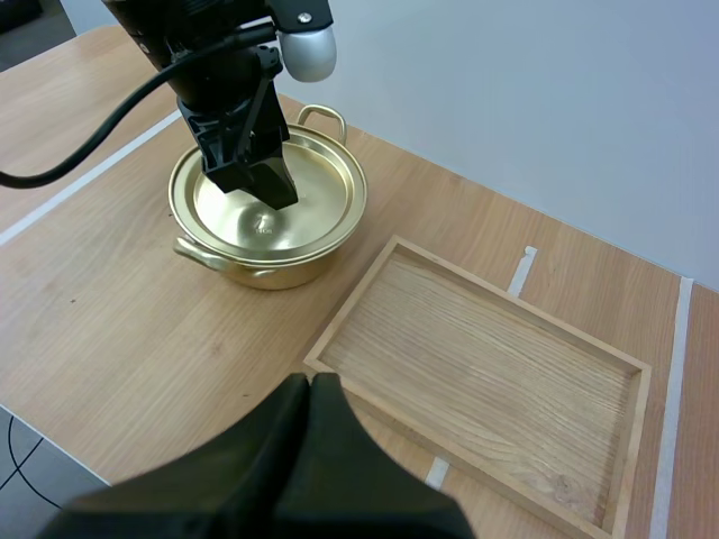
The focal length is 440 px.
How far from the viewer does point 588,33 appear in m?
0.351

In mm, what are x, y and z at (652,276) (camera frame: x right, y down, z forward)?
(310, 3, 462)

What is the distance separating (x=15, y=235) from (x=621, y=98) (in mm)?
566

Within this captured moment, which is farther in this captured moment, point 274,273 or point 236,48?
point 274,273

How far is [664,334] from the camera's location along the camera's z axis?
42.3cm

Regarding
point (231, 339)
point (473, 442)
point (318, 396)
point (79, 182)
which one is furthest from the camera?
point (79, 182)

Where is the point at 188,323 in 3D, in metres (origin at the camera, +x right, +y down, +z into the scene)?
(-0.151, 0.044, 0.378)

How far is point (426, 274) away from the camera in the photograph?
42.3 cm

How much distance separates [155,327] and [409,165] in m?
0.328

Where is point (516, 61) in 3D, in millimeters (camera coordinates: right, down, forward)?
(141, -195, 395)

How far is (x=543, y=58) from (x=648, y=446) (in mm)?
345

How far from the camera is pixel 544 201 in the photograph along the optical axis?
1.604ft

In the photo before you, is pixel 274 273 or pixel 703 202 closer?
pixel 274 273

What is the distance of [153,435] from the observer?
0.324 metres

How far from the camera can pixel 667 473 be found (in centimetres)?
34.9

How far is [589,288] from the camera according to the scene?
0.446m

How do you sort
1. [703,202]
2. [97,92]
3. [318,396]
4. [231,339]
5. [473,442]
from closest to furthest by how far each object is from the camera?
[318,396]
[473,442]
[231,339]
[703,202]
[97,92]

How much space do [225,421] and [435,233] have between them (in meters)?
0.275

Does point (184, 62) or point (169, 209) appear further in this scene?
point (169, 209)

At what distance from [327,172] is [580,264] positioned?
0.931 ft

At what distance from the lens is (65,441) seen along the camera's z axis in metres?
0.315

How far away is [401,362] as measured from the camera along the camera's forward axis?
371mm

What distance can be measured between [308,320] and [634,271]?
35.2 cm
